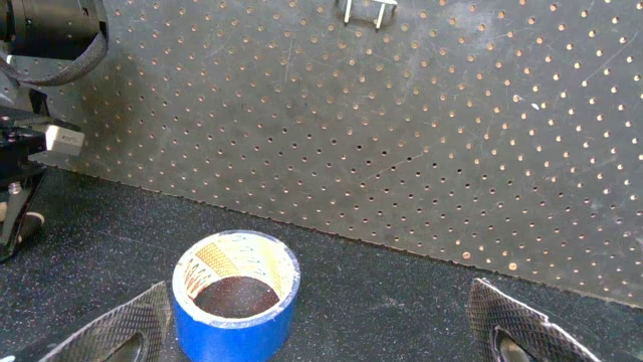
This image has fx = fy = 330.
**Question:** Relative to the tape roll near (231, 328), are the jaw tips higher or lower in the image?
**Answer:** Higher.

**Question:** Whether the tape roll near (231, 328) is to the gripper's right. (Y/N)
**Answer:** N.

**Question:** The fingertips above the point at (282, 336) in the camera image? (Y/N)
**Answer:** Y.

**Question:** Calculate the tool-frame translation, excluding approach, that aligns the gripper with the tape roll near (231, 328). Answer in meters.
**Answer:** 0.054 meters to the left and 0.096 meters down.

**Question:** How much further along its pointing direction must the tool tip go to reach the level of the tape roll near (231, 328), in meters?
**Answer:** Approximately 0.058 meters.

